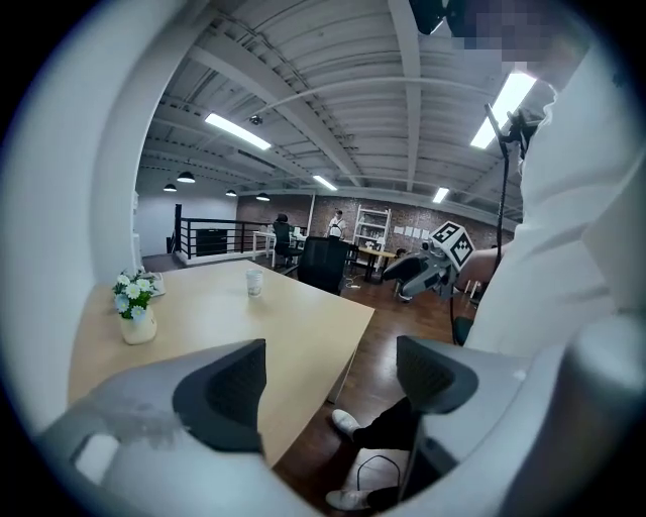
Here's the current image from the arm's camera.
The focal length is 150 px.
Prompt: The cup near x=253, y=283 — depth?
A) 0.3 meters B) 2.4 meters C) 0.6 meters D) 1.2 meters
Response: C

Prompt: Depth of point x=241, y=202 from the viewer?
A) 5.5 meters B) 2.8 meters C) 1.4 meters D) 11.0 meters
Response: A

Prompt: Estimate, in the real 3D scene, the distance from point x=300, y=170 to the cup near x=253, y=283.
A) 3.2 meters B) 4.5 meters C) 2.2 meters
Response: B

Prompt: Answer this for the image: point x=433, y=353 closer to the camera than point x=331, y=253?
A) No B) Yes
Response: B

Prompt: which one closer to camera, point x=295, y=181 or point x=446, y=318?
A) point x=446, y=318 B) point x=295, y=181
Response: A

